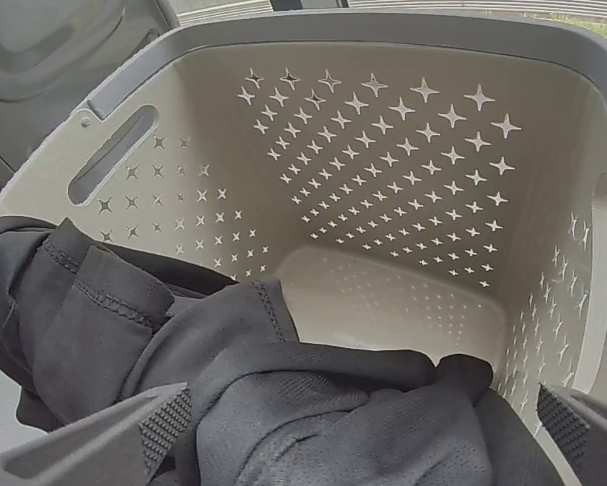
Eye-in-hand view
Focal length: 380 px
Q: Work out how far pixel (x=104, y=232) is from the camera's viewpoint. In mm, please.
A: approx. 323 millimetres
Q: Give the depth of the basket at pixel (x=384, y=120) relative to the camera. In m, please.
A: approx. 0.286 metres
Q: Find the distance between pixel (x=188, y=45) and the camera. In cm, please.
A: approx. 31.2 centimetres
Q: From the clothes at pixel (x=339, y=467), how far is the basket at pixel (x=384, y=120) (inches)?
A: approx. 10.0 inches
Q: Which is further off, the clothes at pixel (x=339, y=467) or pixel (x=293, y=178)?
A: pixel (x=293, y=178)
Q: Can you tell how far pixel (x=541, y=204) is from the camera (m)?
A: approx. 0.241 metres
